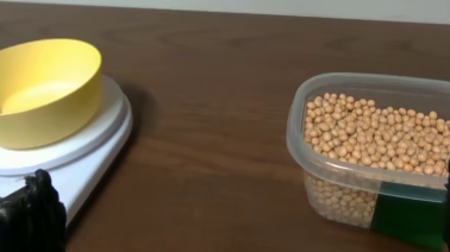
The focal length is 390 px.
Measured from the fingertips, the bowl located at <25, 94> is 13 in away.
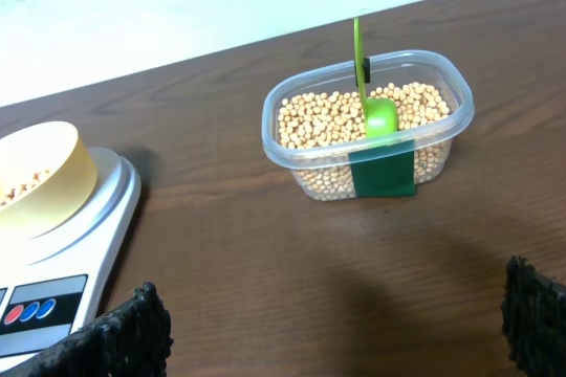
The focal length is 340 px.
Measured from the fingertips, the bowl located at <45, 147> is 15 in away.
